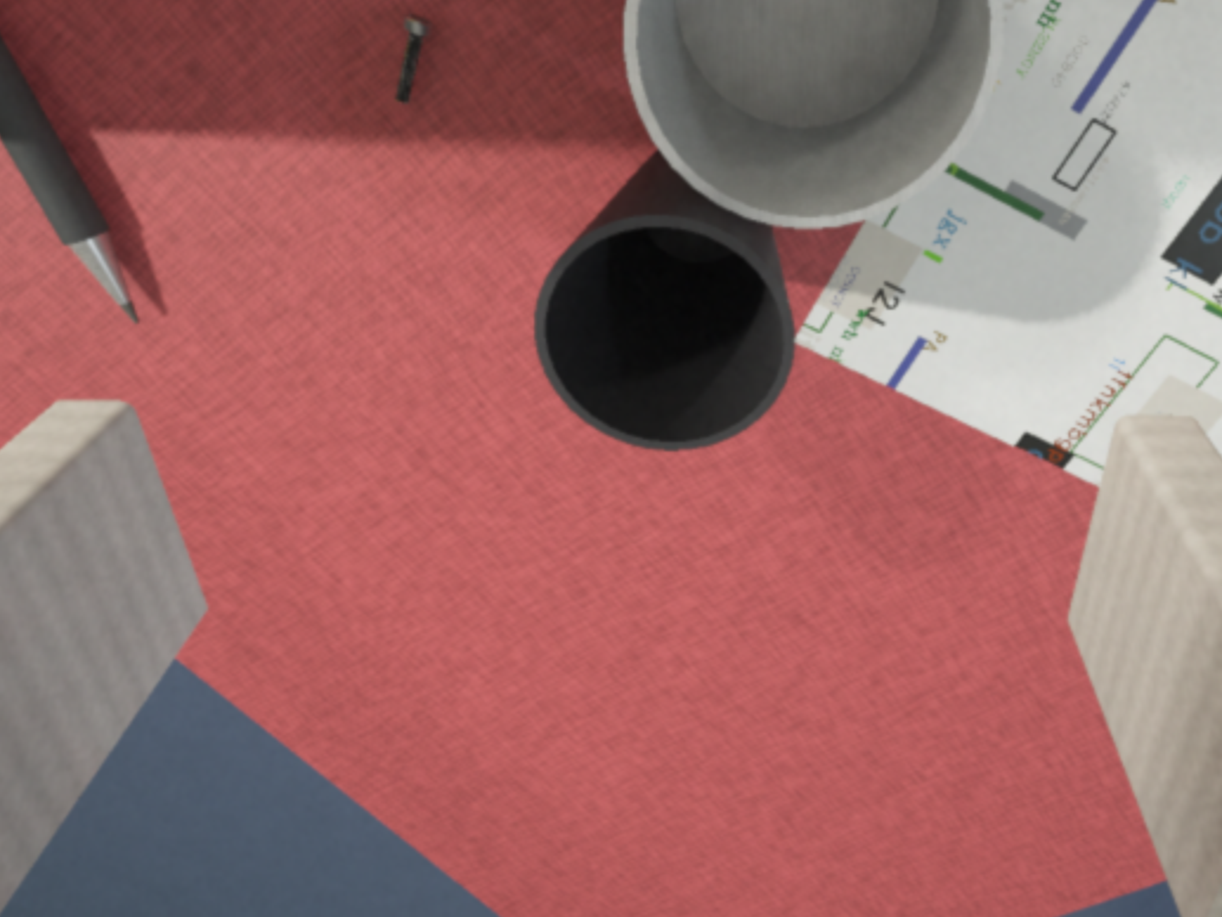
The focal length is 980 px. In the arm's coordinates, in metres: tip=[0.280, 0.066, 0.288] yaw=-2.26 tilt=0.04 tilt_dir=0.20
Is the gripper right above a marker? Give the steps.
Marker: at (50, 173)
Spot straight below the gripper: (748, 20)
Offset right in the picture ≈ -0.245 m
Offset up in the picture ≈ -0.054 m
Picture right, in the arm's axes = (cos(yaw), sin(yaw)) = (cos(-2.26), sin(-2.26)) = (-0.636, -0.772)
Picture up, in the arm's axes = (-sin(yaw), cos(yaw)) = (0.772, -0.636)
Move = offset right * picture right + offset up * picture up = -0.245 * (-0.636, -0.772) + (-0.054) * (0.772, -0.636) = (0.114, 0.223) m
Goal = tip + move = (0.280, 0.066) + (0.114, 0.223) = (0.394, 0.289) m
Length of the move = sqrt(0.114^2 + 0.223^2) = 0.250 m
Lined up (within 0.02 m)? 0.250 >= 0.02, so no
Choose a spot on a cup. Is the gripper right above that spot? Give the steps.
Cup: at (667, 317)
Spot straight below the gripper: (748, 20)
Offset right in the picture ≈ -0.024 m
Offset up in the picture ≈ -0.089 m
Picture right, in the arm's axes = (cos(yaw), sin(yaw)) = (cos(-2.26), sin(-2.26)) = (-0.636, -0.772)
Picture up, in the arm's axes = (-sin(yaw), cos(yaw)) = (0.772, -0.636)
Move = offset right * picture right + offset up * picture up = -0.024 * (-0.636, -0.772) + (-0.089) * (0.772, -0.636) = (-0.053, 0.075) m
Goal = tip + move = (0.280, 0.066) + (-0.053, 0.075) = (0.227, 0.141) m
Length of the move = sqrt((-0.053)^2 + 0.075^2) = 0.092 m
Lined up (within 0.02 m)? 0.092 >= 0.02, so no
